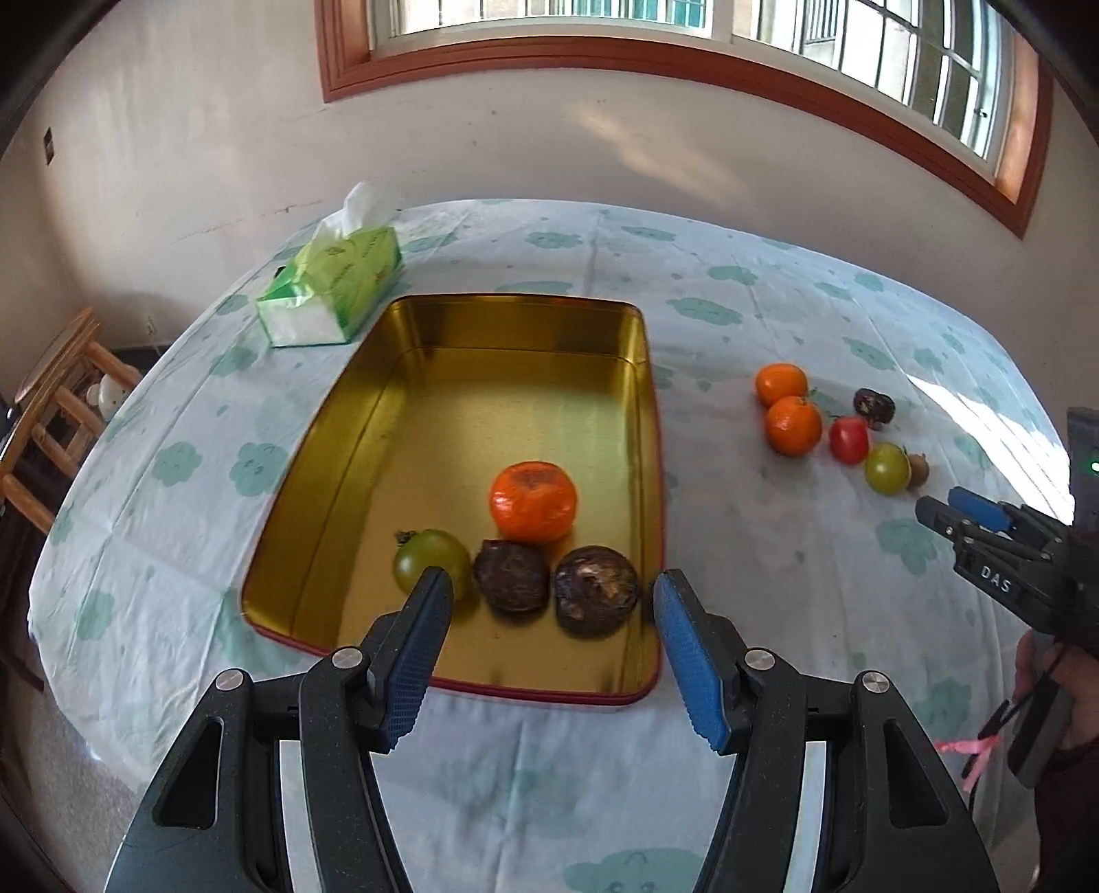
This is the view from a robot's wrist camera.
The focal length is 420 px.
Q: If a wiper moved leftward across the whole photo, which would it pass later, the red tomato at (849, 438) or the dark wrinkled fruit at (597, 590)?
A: the dark wrinkled fruit
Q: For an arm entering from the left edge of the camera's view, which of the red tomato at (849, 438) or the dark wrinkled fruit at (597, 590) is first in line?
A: the dark wrinkled fruit
